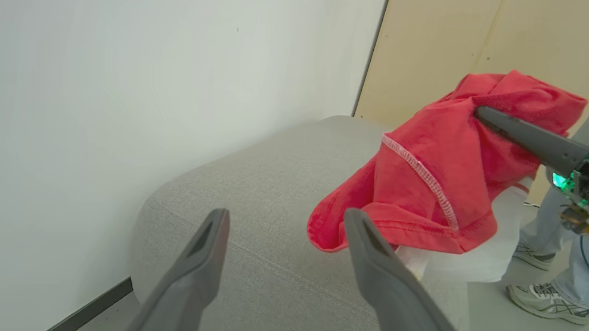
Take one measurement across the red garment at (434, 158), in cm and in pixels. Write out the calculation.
Physical span ≈ 8.8 cm
Edges: (400, 126), (491, 212)
Apparent span = sqrt((491 - 400)^2 + (212 - 126)^2) = 125 px
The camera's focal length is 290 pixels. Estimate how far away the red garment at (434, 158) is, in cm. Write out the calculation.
Depth = focal length * physical span / apparent span = 290 * 8.8 / 125 = 20.4 cm
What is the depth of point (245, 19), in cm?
65.3
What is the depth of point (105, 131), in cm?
47.6
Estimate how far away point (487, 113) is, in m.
0.214
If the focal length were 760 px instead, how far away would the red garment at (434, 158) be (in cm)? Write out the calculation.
Depth = focal length * physical span / apparent span = 760 * 8.8 / 125 = 53.5 cm
